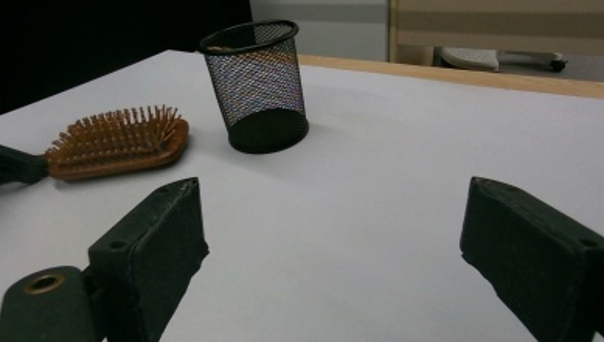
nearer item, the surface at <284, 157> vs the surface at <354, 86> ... The surface at <284, 157>
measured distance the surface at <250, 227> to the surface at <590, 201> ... 223 mm
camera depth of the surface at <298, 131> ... 320 mm
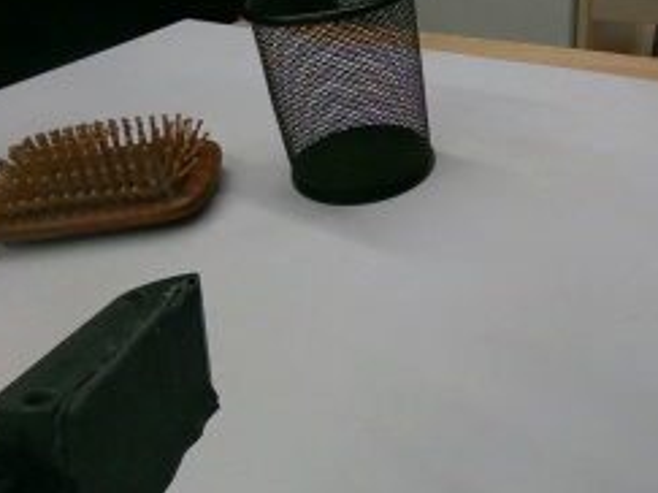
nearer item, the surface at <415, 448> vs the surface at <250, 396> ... The surface at <415, 448>
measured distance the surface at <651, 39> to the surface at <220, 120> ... 1769 mm
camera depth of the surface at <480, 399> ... 193 mm
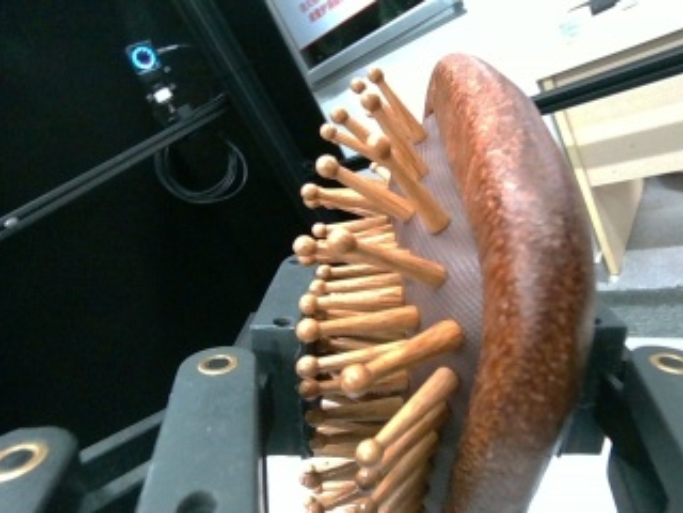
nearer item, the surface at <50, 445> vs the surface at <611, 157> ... The surface at <50, 445>
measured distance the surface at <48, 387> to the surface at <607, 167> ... 1538 mm
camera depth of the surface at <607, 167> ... 1246 mm
